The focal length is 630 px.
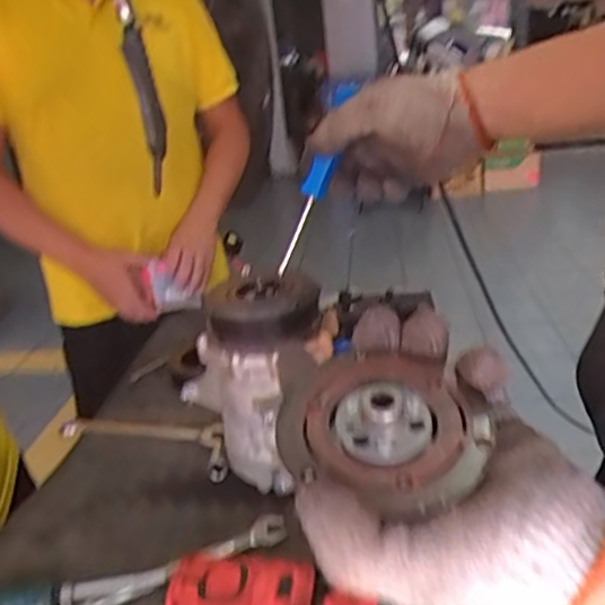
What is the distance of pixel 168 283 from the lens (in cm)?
108.0

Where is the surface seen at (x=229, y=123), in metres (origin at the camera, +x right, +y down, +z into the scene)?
(-0.147, -0.361, 1.278)

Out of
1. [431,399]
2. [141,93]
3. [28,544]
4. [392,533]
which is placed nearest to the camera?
[392,533]

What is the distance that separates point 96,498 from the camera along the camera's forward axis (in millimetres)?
651

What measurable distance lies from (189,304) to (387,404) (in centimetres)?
84.0

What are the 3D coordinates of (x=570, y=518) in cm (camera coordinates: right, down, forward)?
(11.2, 9.0, 26.3)

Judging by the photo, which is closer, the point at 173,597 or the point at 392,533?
the point at 392,533

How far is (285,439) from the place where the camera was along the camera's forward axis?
0.305 meters

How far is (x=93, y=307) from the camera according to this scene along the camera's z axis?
3.900ft

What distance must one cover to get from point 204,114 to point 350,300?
540 mm

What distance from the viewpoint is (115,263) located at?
1.059 metres

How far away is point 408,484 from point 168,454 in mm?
489

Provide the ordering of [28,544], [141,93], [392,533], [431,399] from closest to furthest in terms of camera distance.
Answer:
1. [392,533]
2. [431,399]
3. [28,544]
4. [141,93]

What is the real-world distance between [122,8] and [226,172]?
0.509m

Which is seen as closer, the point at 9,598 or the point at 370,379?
the point at 370,379

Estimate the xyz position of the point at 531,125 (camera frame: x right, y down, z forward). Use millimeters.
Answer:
(187, -145, 519)

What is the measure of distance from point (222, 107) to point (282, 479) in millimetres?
875

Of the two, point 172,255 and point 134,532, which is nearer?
point 134,532

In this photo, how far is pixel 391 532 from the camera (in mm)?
250

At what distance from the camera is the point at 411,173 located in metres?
0.569

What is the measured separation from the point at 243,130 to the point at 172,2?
10.69 inches

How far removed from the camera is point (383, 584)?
24.3cm

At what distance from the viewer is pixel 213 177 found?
1221 millimetres
